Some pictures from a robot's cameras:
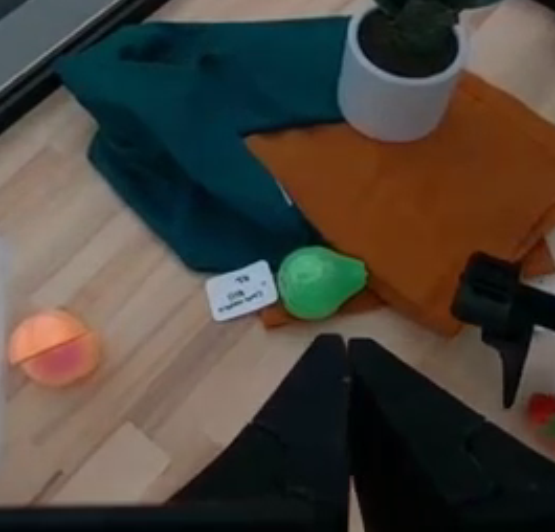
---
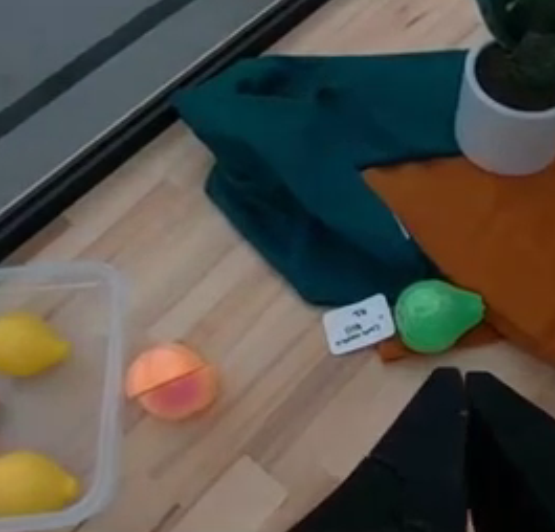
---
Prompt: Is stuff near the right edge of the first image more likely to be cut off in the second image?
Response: yes

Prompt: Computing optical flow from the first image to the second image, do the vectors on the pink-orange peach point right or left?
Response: right

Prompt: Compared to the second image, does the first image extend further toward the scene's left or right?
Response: right

